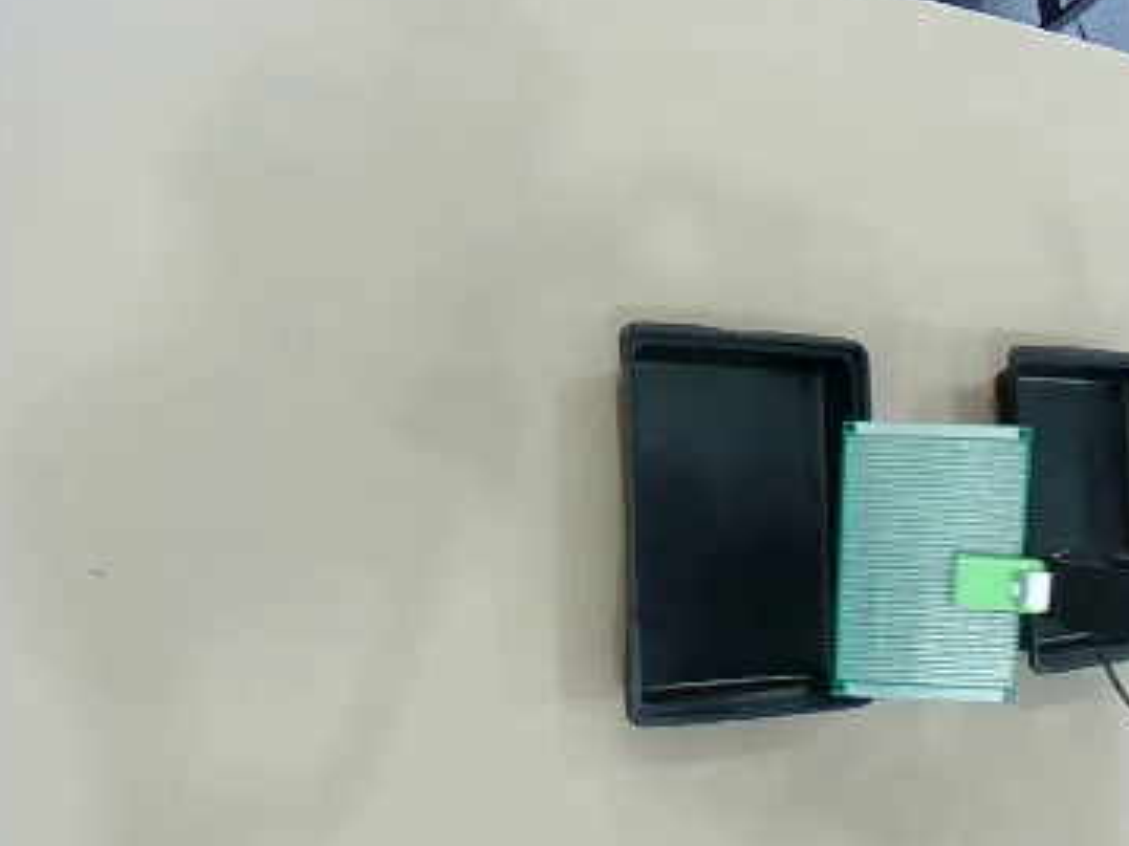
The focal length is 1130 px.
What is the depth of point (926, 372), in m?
0.634
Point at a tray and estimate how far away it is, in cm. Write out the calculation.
Position in the image: (734, 419)
Endpoints: (744, 336), (751, 719)
Apparent span = √((751 − 744)² + (719 − 336)²) = 383 px
Real span ≈ 18.9 cm
Distance = focal length × real span / apparent span = 1130 × 18.9 / 383 = 55.8 cm
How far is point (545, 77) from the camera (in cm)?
53.4
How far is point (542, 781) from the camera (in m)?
0.537
